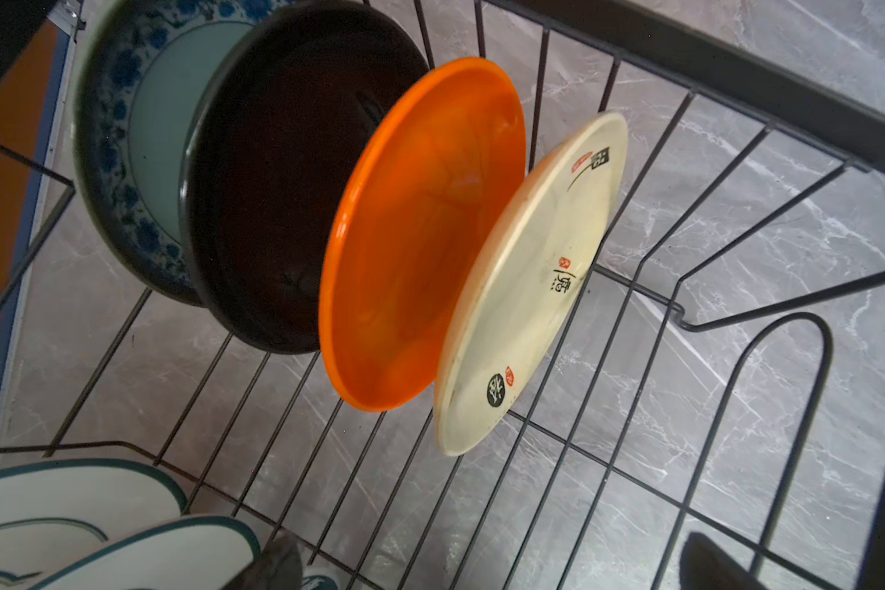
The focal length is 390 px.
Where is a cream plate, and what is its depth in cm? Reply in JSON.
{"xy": [570, 205], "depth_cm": 19.4}
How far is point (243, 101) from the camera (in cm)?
13.9
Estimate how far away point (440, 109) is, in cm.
14.2
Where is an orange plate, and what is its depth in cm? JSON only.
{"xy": [438, 173], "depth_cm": 16.3}
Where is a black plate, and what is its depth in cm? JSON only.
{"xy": [303, 91], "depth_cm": 15.7}
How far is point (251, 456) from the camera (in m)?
0.253
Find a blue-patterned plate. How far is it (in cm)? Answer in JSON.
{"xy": [159, 38], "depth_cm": 15.0}
